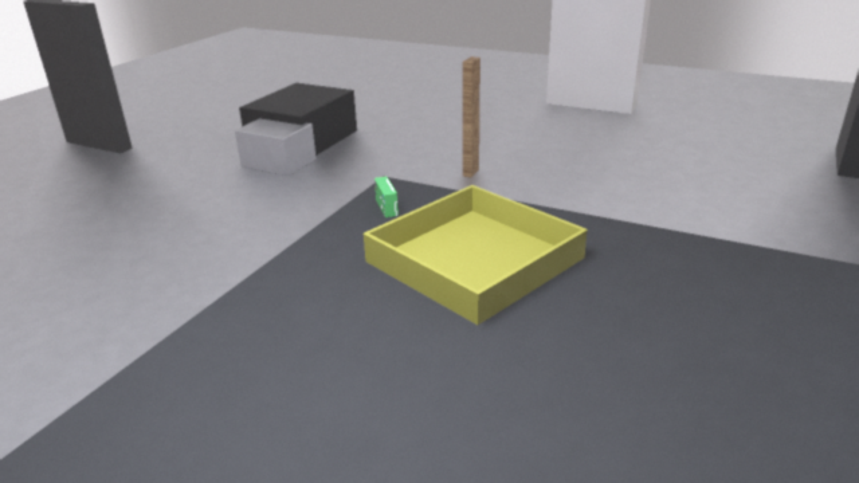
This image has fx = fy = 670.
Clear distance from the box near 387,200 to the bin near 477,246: 8 cm
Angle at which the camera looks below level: 29°
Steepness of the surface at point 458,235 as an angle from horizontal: 0°
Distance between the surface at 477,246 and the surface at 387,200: 20 cm
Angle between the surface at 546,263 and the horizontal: 89°
